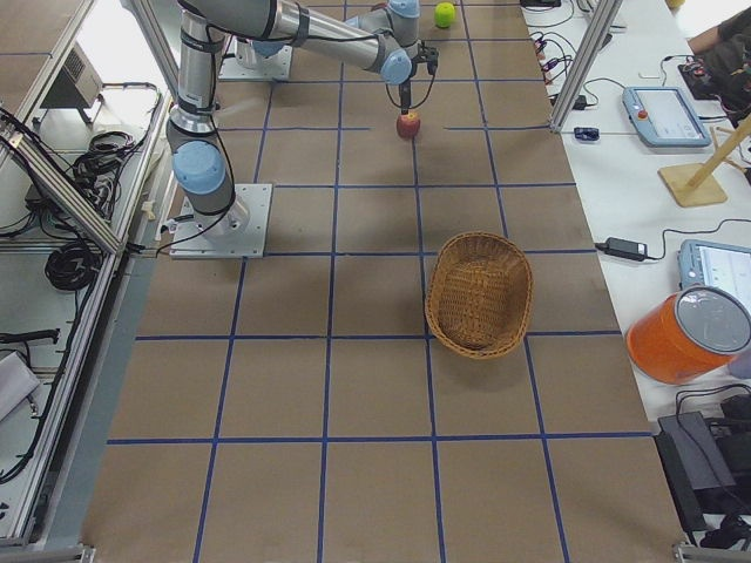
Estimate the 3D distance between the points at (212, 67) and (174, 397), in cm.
75.2
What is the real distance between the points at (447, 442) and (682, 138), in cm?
131.8
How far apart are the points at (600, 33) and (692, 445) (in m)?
1.010
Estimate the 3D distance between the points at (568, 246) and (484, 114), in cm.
55.8
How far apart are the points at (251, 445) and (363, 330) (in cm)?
35.9
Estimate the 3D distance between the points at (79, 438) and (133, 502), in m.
1.083
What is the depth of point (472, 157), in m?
1.356
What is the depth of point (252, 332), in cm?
107.2
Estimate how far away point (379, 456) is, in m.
0.930
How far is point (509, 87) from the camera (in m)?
1.520
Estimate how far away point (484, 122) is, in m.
1.437
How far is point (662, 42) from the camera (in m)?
1.778
